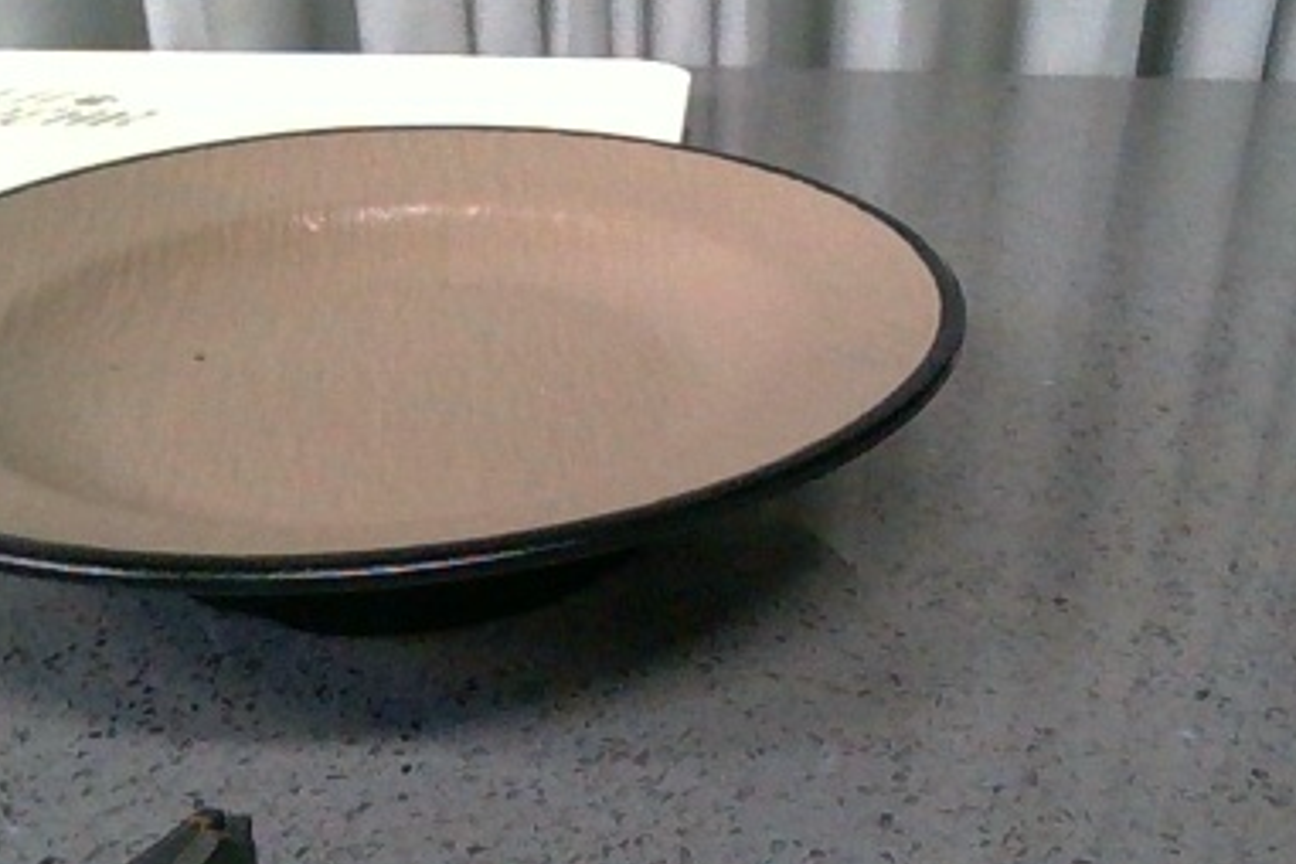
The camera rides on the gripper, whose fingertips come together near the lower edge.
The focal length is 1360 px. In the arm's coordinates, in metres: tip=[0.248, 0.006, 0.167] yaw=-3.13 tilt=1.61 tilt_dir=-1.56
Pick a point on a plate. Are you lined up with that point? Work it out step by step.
Plate: at (406, 355)
Going straight down, the gripper lands: below the image
Gap right in the image: about -0.069 m
Gap up in the image: about 0.217 m
Image right, in the arm's axes = (cos(yaw), sin(yaw)) = (cos(-3.13), sin(-3.13)) = (-1.000, -0.012)
Image up, in the arm's axes = (-sin(yaw), cos(yaw)) = (0.012, -1.000)
Move = gap right * image right + gap up * image up = -0.069 * (-1.000, -0.012) + 0.217 * (0.012, -1.000) = (0.072, -0.216) m
New position = tip + move = (0.248, 0.006) + (0.072, -0.216) = (0.320, -0.210) m
Distance to move = sqrt(0.072^2 + (-0.216)^2) = 0.228 m
Lined up (within 0.02 m)? 0.228 >= 0.02, so no
